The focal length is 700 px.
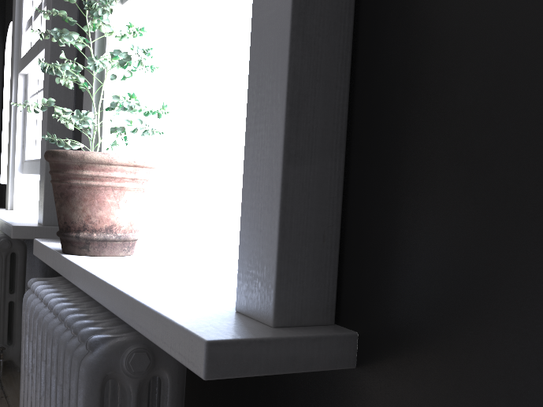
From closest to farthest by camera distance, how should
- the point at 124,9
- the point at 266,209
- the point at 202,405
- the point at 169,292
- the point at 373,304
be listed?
the point at 373,304 < the point at 266,209 < the point at 169,292 < the point at 202,405 < the point at 124,9

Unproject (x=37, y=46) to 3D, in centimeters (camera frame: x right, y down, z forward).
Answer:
(-141, -95, 438)

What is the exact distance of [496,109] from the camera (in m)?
0.98

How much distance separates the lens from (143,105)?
9.44 feet

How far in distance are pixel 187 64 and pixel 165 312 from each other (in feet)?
5.79

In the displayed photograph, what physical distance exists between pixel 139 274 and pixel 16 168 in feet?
11.9

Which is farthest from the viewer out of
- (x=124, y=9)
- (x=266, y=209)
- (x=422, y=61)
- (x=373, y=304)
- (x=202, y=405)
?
(x=124, y=9)

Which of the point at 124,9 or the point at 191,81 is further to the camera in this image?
the point at 191,81

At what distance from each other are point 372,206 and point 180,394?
718 millimetres

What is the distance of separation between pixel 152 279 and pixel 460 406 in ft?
3.39

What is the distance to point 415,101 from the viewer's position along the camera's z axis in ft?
3.78

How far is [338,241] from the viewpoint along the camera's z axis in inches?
52.5

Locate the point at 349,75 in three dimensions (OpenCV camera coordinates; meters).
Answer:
(0.15, -0.24, 1.33)

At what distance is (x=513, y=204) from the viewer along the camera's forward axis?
94 cm

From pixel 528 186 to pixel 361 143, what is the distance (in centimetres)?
42

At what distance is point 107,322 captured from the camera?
1753mm

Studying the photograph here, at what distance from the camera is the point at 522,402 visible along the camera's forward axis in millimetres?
904

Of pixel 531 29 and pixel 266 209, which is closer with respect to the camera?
pixel 531 29

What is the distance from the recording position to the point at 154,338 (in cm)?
139

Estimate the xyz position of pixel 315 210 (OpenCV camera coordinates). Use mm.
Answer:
(83, 13, 1307)

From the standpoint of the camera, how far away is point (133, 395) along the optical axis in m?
1.60

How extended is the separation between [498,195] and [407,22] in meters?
0.38

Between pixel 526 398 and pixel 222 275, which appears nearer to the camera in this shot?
pixel 526 398
